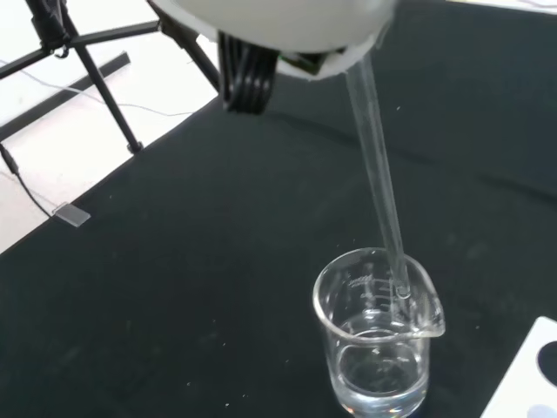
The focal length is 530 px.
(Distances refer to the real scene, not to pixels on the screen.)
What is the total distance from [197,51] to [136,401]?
0.462 metres

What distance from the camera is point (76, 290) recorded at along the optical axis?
485 mm

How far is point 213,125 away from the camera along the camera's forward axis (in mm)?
646

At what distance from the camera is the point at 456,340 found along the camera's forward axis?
38.4cm

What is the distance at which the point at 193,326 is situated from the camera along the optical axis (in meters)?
0.433

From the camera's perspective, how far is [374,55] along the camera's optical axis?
700 mm

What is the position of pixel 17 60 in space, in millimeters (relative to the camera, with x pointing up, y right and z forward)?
(197, -347, 706)

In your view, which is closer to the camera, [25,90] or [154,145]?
[154,145]

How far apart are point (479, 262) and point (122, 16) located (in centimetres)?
232.2

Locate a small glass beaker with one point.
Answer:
[376,334]

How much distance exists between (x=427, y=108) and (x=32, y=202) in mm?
1521

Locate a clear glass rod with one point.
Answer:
(380, 178)

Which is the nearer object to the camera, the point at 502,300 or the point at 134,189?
the point at 502,300

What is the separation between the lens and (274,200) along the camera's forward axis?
528 millimetres

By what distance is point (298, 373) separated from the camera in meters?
0.386

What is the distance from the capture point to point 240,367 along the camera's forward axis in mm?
398

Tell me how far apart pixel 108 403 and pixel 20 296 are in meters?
0.160

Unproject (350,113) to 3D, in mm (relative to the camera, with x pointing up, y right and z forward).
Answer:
(112, 80, 615)

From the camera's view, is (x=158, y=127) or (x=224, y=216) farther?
(x=158, y=127)
